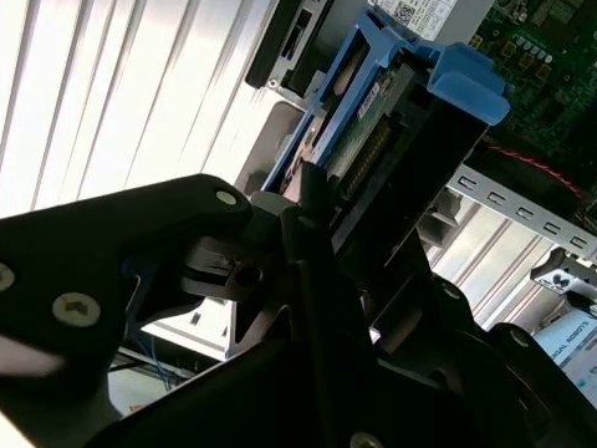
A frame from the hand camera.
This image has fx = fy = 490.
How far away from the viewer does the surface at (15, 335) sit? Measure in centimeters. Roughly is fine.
6cm
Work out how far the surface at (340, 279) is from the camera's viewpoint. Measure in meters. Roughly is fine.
0.10m
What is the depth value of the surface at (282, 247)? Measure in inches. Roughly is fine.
4in
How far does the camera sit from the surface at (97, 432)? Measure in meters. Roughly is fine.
0.07m
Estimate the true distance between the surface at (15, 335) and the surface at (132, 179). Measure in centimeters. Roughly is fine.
45cm
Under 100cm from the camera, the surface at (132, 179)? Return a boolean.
true
